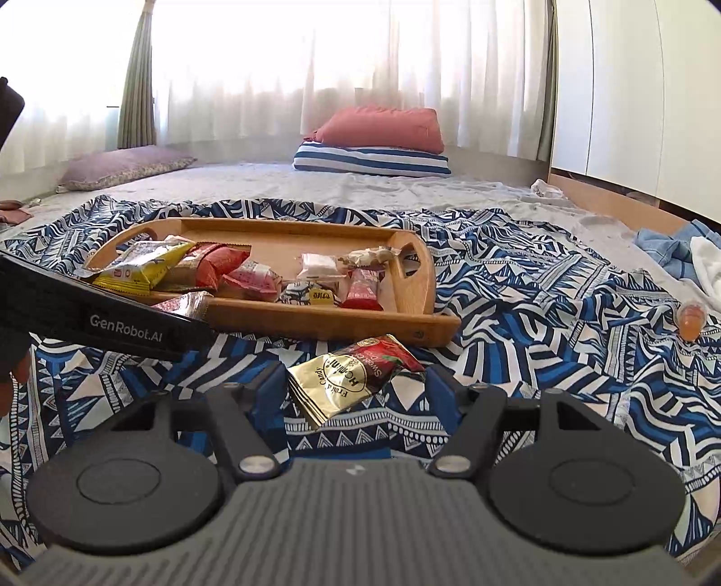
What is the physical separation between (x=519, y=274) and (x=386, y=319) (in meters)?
0.219

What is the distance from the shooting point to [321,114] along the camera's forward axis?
4.995 ft

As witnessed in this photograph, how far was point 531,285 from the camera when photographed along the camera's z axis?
34.3cm

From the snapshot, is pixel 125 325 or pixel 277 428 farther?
pixel 277 428

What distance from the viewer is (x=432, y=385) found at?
0.379 ft

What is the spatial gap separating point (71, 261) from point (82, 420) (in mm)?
286

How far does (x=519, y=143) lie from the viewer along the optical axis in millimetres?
1506

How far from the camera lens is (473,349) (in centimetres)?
22.5

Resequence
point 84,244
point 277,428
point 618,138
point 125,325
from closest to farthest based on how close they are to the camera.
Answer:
1. point 125,325
2. point 277,428
3. point 84,244
4. point 618,138

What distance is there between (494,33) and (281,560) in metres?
1.974

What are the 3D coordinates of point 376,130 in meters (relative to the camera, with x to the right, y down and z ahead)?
(0.076, -0.646, 1.273)

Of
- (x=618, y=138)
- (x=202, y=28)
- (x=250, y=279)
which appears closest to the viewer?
(x=250, y=279)

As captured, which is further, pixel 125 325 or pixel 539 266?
pixel 539 266

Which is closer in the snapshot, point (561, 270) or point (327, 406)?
point (327, 406)

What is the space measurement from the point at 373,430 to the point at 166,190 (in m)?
0.966

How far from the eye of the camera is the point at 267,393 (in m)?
0.101

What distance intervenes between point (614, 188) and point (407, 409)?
1.266 meters

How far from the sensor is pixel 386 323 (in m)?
0.239

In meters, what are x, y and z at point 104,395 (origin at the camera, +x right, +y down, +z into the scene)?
(-0.157, 0.067, 0.158)

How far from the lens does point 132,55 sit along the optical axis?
1169 millimetres

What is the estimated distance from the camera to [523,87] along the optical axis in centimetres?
137.9

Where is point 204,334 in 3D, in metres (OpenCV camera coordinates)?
(-0.078, 0.024, 0.159)

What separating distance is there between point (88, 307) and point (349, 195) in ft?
2.498
